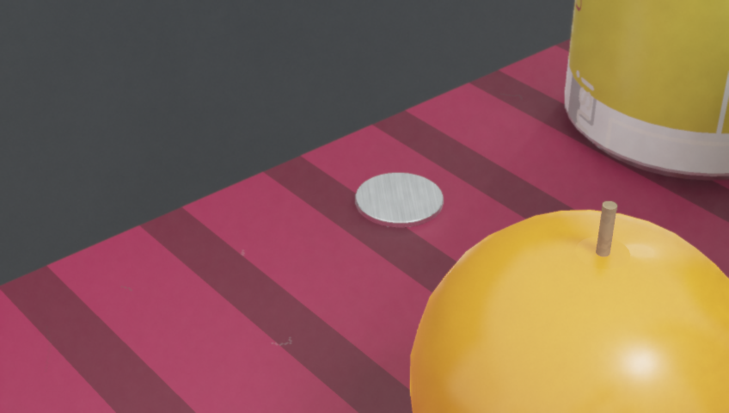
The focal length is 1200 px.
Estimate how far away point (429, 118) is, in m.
0.37
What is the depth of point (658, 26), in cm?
31.7
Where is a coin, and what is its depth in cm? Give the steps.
Position in the image: (399, 200)
Endpoints: (356, 200), (443, 200)
Apparent size = 443 - 356 = 87 px
Actual size ≈ 2.4 cm
Depth = focal length * actual size / apparent size = 1200 * 2.4 / 87 = 33.1 cm
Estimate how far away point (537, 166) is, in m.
0.35
